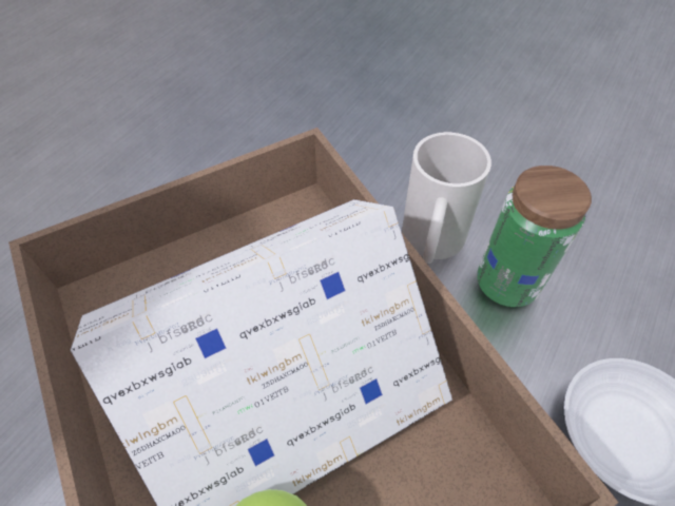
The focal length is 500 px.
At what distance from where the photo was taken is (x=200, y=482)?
31.7 centimetres

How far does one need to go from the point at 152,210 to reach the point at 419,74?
1.355 feet

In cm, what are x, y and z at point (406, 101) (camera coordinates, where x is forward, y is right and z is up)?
(65.6, 9.0, 19.8)

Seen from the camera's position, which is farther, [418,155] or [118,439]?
[418,155]

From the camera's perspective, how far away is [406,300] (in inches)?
13.81

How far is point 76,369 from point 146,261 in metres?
0.122

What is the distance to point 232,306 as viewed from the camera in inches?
12.02

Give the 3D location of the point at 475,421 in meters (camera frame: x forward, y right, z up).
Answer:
(0.412, 0.113, -0.138)

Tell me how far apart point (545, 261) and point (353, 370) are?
187mm

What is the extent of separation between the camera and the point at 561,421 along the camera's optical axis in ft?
1.360

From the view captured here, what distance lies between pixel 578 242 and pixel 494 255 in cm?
13.9

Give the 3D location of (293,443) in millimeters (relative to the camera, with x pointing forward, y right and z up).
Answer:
(337, -29, -128)

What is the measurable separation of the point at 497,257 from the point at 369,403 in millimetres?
175

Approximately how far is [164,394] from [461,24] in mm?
696

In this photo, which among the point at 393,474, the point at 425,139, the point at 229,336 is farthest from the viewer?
the point at 425,139

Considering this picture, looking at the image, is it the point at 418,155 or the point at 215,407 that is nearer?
the point at 215,407

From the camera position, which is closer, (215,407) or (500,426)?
(215,407)

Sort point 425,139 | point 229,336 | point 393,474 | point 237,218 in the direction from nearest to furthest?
point 229,336
point 393,474
point 425,139
point 237,218

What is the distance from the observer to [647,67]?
69.6cm

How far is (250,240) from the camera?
0.521 metres

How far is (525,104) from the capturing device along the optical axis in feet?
2.136

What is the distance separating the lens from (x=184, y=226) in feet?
1.681

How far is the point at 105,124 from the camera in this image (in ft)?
2.075
